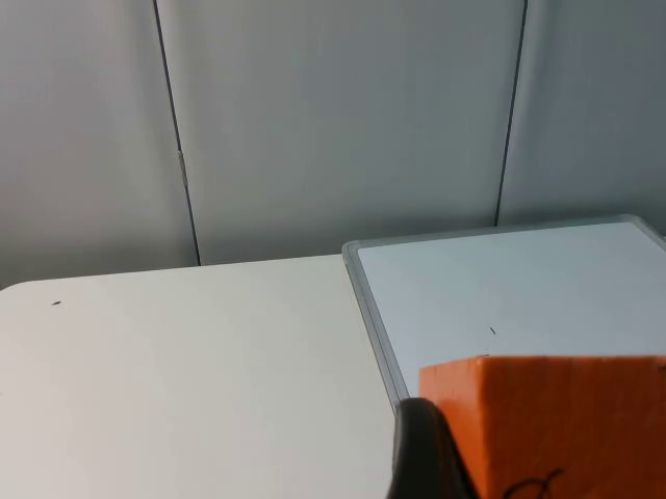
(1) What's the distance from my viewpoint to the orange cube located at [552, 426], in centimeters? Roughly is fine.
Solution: 10 centimeters
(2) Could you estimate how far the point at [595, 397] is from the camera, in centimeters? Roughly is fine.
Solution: 10 centimeters
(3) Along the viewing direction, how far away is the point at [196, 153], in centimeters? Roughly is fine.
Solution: 78 centimeters
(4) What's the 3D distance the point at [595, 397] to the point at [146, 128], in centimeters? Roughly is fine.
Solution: 73 centimeters
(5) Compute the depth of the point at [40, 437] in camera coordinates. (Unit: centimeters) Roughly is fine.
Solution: 57 centimeters
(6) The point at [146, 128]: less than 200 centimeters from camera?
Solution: yes
